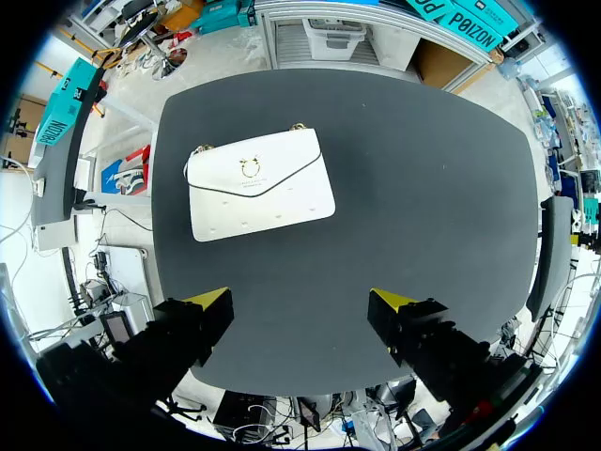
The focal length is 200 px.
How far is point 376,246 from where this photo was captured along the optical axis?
0.321m

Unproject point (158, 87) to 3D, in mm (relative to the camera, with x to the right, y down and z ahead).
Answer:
(-990, -951, 868)

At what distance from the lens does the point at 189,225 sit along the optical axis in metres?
0.321

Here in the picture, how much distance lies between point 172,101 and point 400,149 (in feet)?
1.600

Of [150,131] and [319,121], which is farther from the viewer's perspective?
[150,131]

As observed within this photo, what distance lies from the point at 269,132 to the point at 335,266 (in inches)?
9.97

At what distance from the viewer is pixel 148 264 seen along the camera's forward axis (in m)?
1.119

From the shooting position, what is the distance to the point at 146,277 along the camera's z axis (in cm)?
111.3

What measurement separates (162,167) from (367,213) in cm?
39.8

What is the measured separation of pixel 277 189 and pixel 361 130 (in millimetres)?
193

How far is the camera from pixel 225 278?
1.063ft

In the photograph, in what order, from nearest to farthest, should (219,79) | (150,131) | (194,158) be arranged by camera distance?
(194,158) → (219,79) → (150,131)

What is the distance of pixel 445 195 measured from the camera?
12.47 inches

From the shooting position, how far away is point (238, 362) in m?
0.334

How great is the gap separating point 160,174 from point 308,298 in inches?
14.63

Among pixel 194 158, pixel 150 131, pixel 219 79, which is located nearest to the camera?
pixel 194 158

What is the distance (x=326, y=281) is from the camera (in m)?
0.324

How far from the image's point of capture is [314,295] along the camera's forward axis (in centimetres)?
32.5

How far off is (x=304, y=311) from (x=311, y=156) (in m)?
0.254

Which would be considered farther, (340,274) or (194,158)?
(340,274)

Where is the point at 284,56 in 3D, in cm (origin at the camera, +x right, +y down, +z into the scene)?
(-10.5, -109.7, 96.0)

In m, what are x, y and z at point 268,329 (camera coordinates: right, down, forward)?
(-0.059, 0.195, 0.329)
